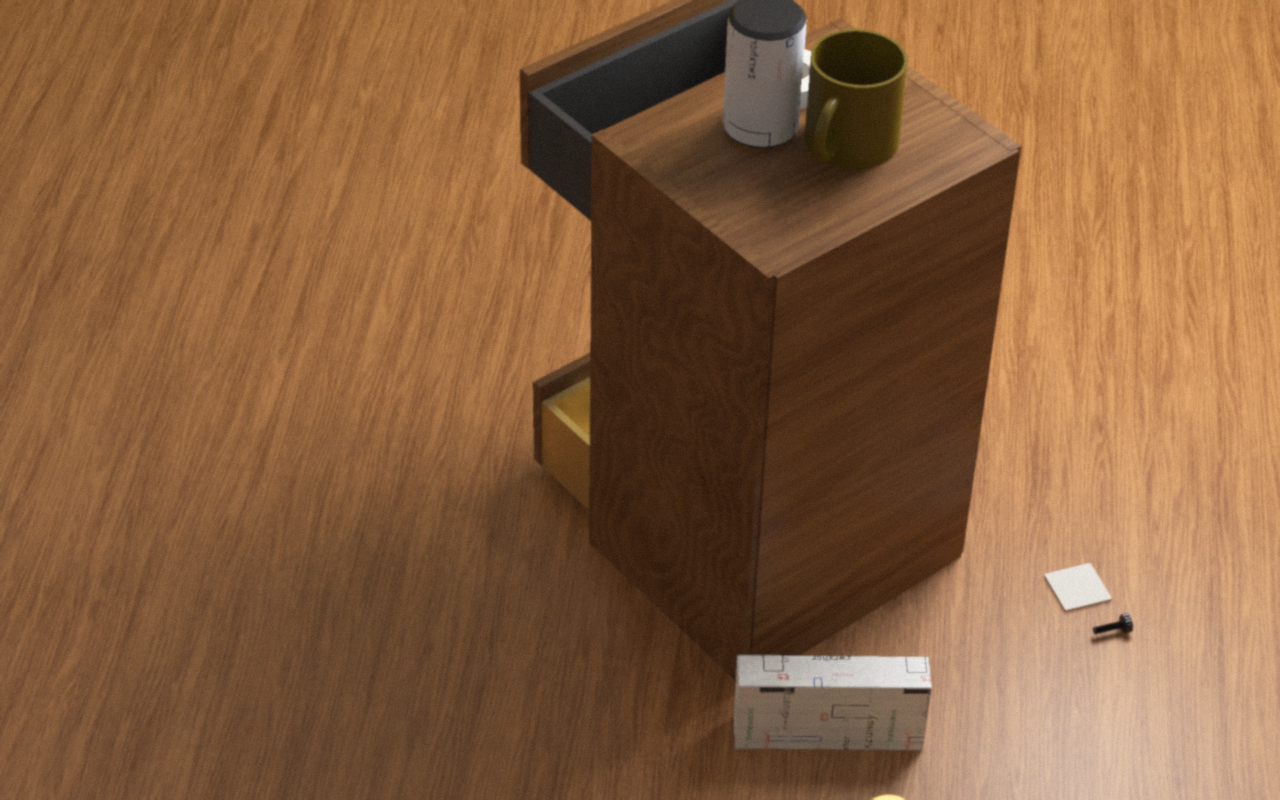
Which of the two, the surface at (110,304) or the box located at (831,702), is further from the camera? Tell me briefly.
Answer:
The surface at (110,304).
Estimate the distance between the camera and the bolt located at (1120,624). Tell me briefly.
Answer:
Roughly 2.67 metres.
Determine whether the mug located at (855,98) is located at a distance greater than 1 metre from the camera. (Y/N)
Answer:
Y
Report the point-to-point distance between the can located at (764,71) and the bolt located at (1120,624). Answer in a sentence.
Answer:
That's roughly 0.70 metres.
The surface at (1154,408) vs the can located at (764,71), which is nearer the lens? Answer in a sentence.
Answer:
The can located at (764,71) is nearer the lens.
